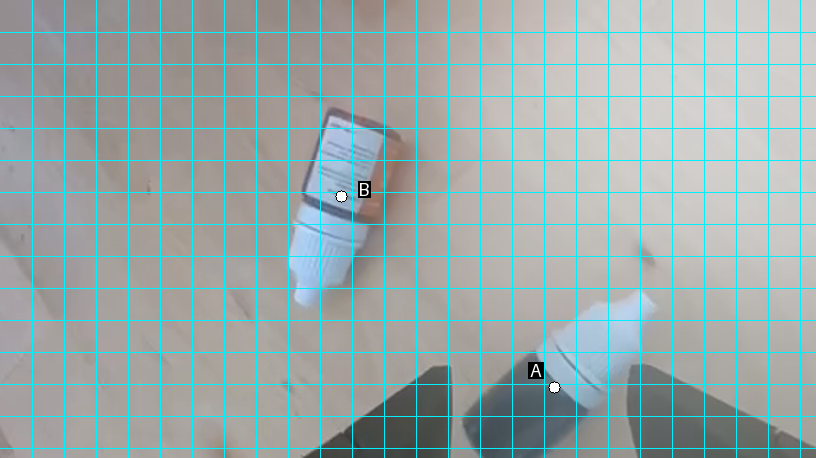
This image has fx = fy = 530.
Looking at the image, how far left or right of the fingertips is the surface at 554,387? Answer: right 0.3 cm
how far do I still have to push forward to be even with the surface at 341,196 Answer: about 3.0 cm
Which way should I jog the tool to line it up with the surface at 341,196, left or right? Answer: left
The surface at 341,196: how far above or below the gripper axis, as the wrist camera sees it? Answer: up 3.4 cm
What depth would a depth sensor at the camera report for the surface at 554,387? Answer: about 10.9 cm
